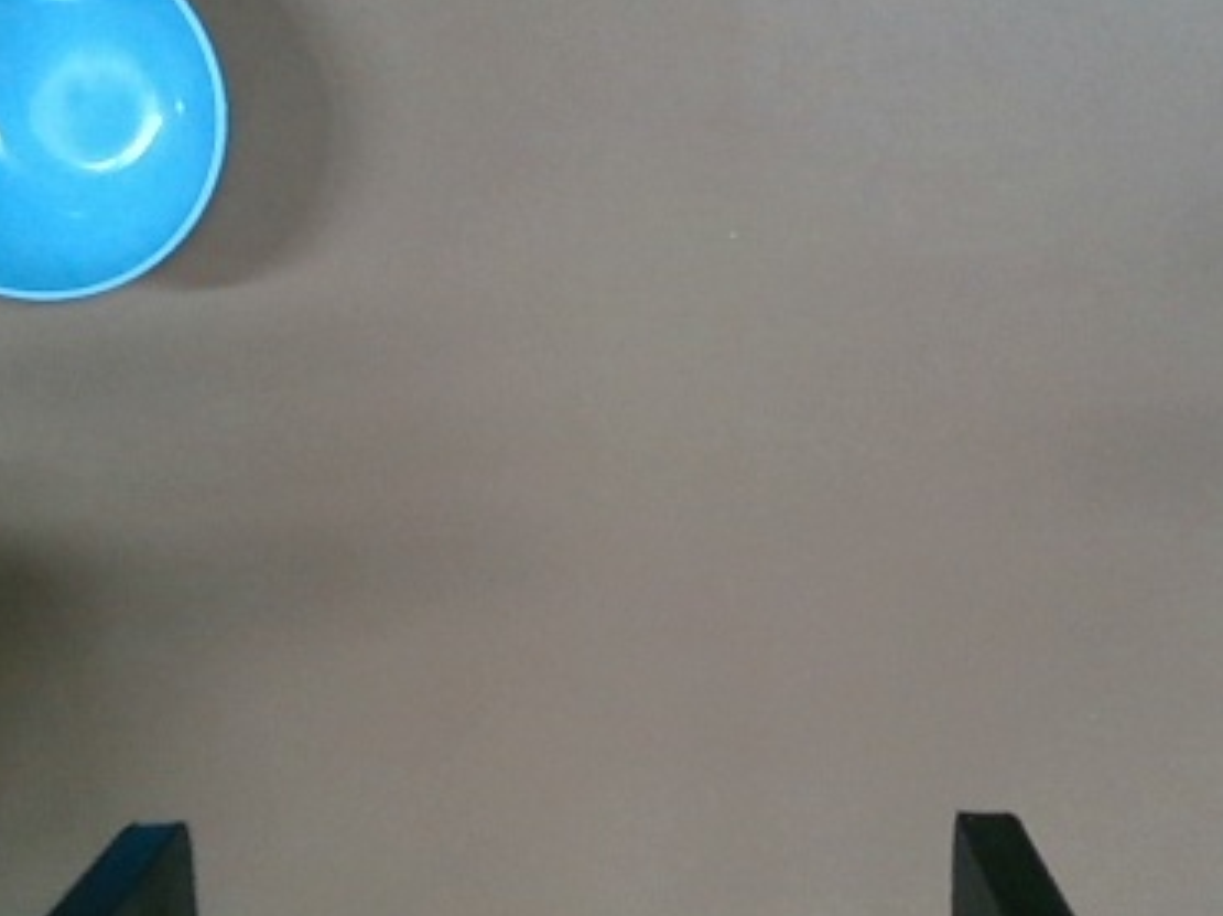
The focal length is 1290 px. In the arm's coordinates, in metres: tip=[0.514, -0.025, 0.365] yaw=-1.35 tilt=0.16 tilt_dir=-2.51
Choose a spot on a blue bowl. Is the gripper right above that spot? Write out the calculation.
Blue bowl: at (24, 77)
Going straight down, the gripper lands at: (579, 302)
Offset right in the image ≈ -0.206 m
Offset up in the image ≈ 0.094 m
Image right, in the arm's axes = (cos(yaw), sin(yaw)) = (cos(-1.35), sin(-1.35)) = (0.219, -0.976)
Image up, in the arm's axes = (-sin(yaw), cos(yaw)) = (0.976, 0.219)
Move = offset right * image right + offset up * image up = -0.206 * (0.219, -0.976) + 0.094 * (0.976, 0.219) = (0.047, 0.222) m
Target = tip + move = (0.514, -0.025) + (0.047, 0.222) = (0.561, 0.197) m
Length of the move = sqrt(0.047^2 + 0.222^2) = 0.227 m
Lined up (within 0.02 m)? 0.227 >= 0.02, so no
